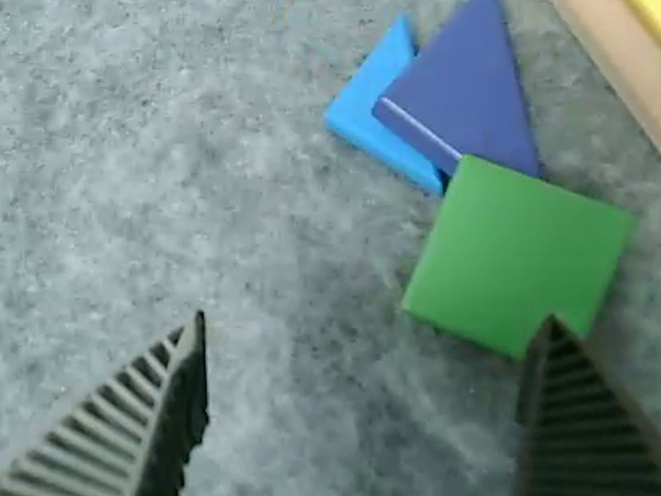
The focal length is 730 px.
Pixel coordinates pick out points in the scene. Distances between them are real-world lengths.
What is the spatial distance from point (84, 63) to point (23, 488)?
0.140 m

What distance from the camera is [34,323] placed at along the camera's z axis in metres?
0.171

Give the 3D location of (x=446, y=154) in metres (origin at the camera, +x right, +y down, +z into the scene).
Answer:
(0.023, -0.019, 0.146)

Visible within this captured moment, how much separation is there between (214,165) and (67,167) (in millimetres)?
42

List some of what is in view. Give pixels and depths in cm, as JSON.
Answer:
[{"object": "green square", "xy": [517, 252], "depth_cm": 13.3}, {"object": "purple triangle", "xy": [463, 91], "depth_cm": 14.9}]

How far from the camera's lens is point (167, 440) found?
9.6 centimetres

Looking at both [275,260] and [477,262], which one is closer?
[477,262]

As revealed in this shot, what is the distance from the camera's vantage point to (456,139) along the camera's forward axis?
14.5cm

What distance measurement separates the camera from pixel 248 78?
17.8 cm

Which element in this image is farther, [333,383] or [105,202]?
[105,202]

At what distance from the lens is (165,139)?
179 millimetres

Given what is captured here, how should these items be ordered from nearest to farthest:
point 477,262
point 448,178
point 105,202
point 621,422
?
point 621,422, point 477,262, point 448,178, point 105,202

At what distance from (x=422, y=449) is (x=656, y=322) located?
0.047 m

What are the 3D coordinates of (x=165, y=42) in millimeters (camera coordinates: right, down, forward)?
(-44, -55, 190)

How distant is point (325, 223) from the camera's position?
159 millimetres

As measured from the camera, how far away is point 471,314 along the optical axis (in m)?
0.133

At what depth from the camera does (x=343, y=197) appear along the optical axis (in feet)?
0.525

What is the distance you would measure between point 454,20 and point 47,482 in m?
0.119
